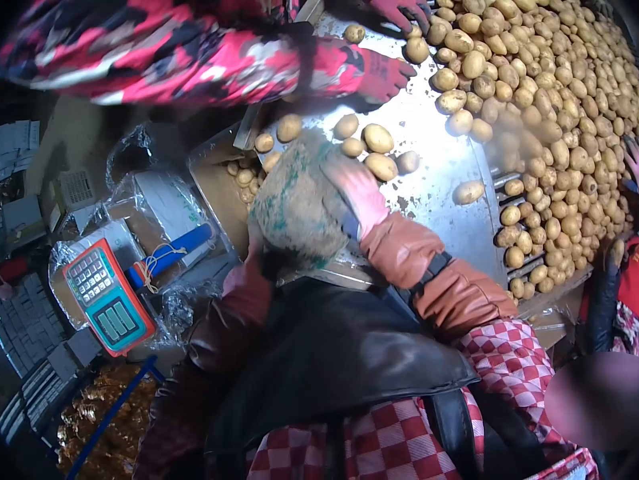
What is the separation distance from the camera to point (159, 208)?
0.744m

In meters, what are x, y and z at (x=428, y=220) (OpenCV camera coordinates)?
(0.228, -0.041, 0.476)

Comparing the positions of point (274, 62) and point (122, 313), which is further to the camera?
point (122, 313)

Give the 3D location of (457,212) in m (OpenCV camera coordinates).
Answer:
(0.293, -0.059, 0.462)

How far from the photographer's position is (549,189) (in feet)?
1.203

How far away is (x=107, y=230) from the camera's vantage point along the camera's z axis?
627mm

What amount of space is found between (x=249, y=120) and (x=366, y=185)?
9.59 inches

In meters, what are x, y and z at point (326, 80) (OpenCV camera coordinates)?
(0.008, -0.210, 0.276)

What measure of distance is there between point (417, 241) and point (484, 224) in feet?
0.813

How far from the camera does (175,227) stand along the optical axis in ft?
2.588

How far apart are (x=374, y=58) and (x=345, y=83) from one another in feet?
0.245

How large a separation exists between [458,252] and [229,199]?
2.142 feet

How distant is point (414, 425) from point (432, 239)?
0.286m

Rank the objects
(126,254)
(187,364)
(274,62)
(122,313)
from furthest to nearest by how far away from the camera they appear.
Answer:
(126,254), (122,313), (187,364), (274,62)

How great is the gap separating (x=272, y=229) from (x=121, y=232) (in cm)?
70.9

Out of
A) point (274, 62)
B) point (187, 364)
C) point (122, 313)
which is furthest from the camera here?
point (122, 313)

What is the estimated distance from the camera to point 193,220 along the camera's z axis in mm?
919

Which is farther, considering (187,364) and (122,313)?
(122,313)

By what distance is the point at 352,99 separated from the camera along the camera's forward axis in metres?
0.409

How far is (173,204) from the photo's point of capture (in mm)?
828

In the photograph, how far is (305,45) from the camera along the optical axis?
245mm

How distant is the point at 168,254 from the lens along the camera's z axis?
2.042 ft
